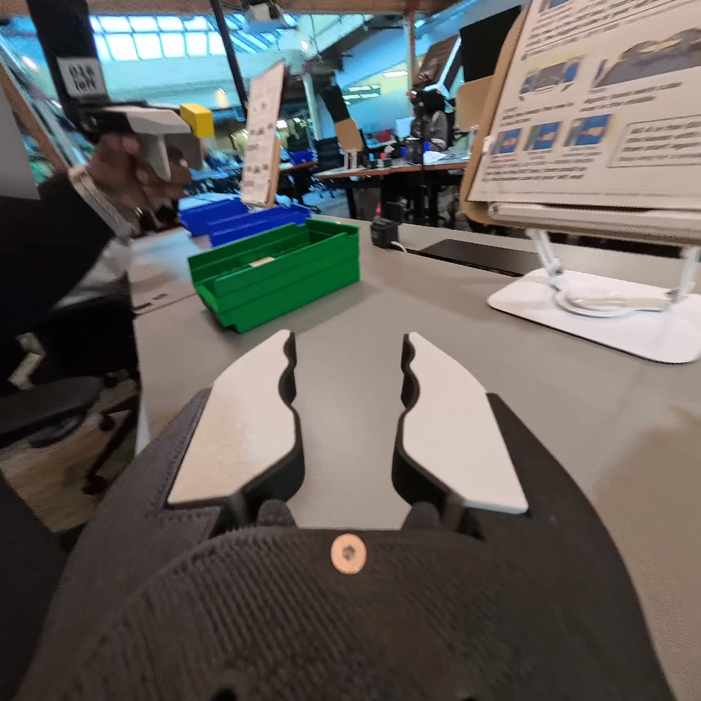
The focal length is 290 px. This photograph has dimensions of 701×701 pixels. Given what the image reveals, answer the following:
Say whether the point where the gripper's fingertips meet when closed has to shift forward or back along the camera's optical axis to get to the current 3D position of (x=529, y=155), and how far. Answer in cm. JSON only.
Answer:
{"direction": "forward", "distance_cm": 18.0}

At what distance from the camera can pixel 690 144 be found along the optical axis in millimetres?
233

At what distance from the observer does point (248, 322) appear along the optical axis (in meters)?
0.499

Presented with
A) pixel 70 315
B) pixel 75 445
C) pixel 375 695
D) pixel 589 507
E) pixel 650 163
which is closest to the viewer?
pixel 375 695

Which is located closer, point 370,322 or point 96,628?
point 96,628

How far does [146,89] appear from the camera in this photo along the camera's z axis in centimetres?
474.3

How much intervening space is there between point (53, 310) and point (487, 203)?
104.0 centimetres

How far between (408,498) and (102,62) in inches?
284.22

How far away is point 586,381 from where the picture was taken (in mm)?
300

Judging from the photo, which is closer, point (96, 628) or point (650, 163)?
point (96, 628)

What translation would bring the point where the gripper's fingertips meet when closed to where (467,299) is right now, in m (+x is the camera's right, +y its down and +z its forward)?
(0.187, -0.075, 0.326)

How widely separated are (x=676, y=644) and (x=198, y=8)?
7189 millimetres

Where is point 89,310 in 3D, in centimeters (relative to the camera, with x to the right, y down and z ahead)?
(-74.5, -11.5, 83.9)

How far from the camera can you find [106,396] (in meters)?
1.697

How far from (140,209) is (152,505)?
1.476ft

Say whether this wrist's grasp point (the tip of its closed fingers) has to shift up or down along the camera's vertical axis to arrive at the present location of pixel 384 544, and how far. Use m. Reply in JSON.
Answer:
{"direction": "down", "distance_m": 0.041}

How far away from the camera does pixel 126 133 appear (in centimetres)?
29.4

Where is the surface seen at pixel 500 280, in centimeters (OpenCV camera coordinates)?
(25.7, -11.9, 50.4)

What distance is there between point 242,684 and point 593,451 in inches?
11.68

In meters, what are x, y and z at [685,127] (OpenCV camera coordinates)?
(0.268, -0.178, 0.235)

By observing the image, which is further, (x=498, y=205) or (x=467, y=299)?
(x=467, y=299)

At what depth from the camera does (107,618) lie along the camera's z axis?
0.046 meters

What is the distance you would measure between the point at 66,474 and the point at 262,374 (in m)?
1.720

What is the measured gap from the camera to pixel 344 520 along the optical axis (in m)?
0.230

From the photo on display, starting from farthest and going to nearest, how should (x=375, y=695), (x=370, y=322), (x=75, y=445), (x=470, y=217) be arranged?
(x=75, y=445) > (x=370, y=322) > (x=470, y=217) > (x=375, y=695)

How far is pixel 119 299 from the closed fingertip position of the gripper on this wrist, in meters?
1.011

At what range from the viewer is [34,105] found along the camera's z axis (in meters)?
3.996
